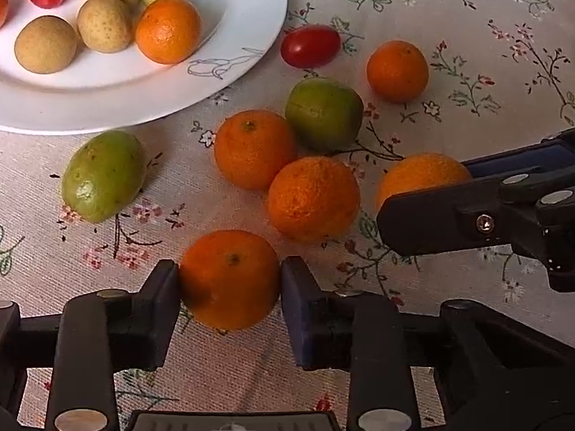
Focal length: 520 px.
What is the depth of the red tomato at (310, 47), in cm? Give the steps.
Real size ≈ 3.0 cm
Opposite edges: (280, 47), (341, 47)
Apparent size = 341 - 280 = 61 px
Distance = focal length · real size / apparent size = 520 · 3.0 / 61 = 25.6 cm
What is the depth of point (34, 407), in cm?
14.2
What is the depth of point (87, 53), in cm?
24.1
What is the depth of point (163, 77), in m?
0.228
